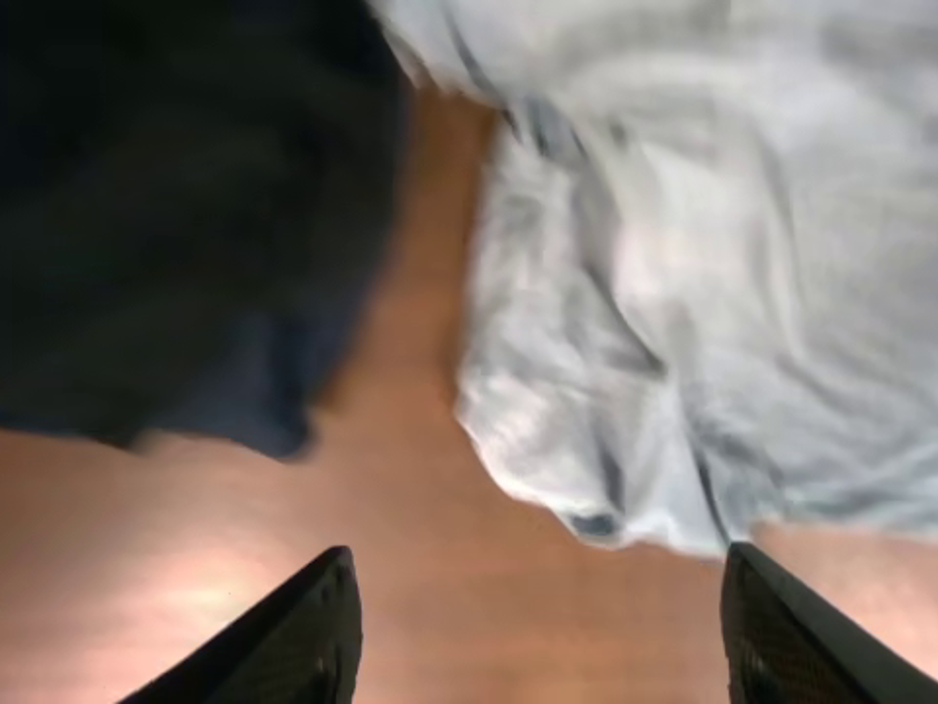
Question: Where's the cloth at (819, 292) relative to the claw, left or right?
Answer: right

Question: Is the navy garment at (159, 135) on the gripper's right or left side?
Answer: left

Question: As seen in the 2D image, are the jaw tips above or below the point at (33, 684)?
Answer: above

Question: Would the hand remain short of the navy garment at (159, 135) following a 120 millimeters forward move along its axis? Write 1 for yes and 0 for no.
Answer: 1

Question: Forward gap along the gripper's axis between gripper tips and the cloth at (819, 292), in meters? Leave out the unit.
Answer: 0.257

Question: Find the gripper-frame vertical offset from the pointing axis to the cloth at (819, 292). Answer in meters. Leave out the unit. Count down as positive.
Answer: 0.051

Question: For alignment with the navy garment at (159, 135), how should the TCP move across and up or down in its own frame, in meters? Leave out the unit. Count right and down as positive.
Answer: (-0.150, -0.040)

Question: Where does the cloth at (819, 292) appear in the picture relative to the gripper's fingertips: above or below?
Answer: above

